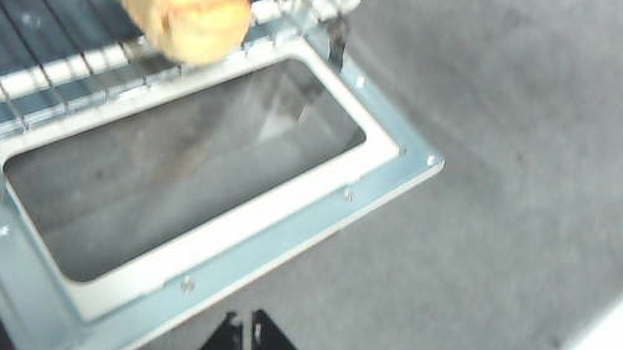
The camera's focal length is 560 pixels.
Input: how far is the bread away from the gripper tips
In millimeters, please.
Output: 217 mm
